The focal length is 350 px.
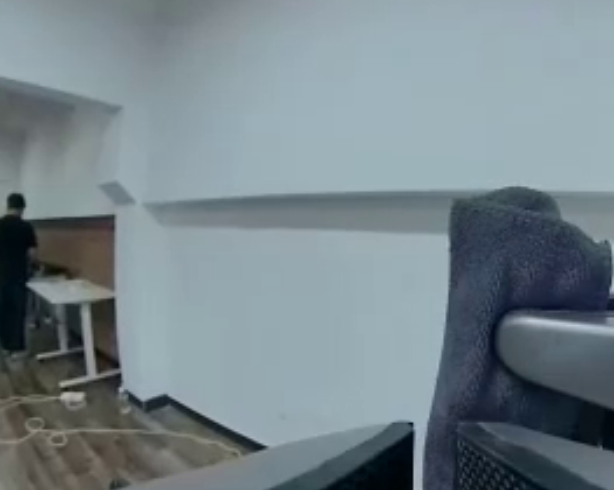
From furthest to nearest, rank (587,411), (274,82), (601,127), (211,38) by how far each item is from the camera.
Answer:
1. (211,38)
2. (274,82)
3. (601,127)
4. (587,411)

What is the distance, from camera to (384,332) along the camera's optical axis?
1.462 m

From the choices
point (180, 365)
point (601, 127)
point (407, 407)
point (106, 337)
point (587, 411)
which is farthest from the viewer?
point (106, 337)

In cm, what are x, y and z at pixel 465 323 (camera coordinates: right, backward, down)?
(5.7, -11.7, 2.9)

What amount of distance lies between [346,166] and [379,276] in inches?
19.00

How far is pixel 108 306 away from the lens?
131.11 inches

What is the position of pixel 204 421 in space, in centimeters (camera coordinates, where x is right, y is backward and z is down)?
(-75.9, -237.8, 119.0)

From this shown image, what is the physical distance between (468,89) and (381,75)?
1.254 ft

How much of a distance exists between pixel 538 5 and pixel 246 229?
69.46 inches

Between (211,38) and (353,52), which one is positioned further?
(211,38)

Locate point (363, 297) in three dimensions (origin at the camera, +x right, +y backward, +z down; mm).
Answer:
(239, -1533, 232)

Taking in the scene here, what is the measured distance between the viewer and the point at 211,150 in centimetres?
206.4

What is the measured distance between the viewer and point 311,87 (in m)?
1.586

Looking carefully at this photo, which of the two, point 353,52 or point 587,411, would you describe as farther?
point 353,52

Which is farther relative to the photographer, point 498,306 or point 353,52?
point 353,52

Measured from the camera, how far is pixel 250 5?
1.958 m

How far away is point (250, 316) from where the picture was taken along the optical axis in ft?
6.653

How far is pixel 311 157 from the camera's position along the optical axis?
156.1 cm

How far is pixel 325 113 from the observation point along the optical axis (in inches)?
59.91

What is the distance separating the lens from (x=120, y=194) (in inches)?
104.70

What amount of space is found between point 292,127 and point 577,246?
1655 millimetres

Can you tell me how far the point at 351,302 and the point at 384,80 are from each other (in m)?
0.964

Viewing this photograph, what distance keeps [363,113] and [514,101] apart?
2.007 ft
